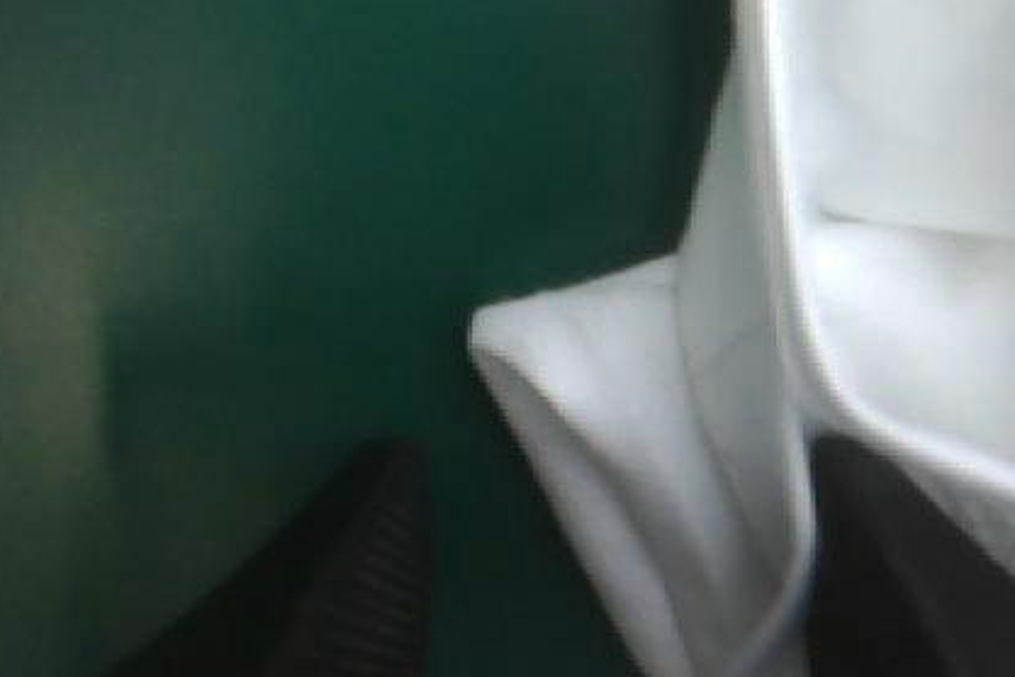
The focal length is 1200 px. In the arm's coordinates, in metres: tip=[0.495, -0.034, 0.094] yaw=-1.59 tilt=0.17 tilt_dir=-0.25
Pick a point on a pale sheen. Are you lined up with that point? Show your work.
Pale sheen: pixel (69, 269)
Where the gripper would land: (631, 524)
Offset right in the image ≈ -0.053 m
Offset up in the image ≈ 0.028 m
Image right, in the arm's axes = (cos(yaw), sin(yaw)) = (cos(-1.59), sin(-1.59)) = (-0.019, -1.000)
Image up, in the arm's axes = (-sin(yaw), cos(yaw)) = (1.000, -0.019)
Move = offset right · image right + offset up · image up = -0.053 · (-0.019, -1.000) + 0.028 · (1.000, -0.019) = (0.029, 0.052) m
Goal = tip + move = (0.495, -0.034) + (0.029, 0.052) = (0.524, 0.018) m
Length of the move = √(0.029² + 0.052²) = 0.060 m
Lined up (within 0.02 m)? 0.060 ≥ 0.02, so no
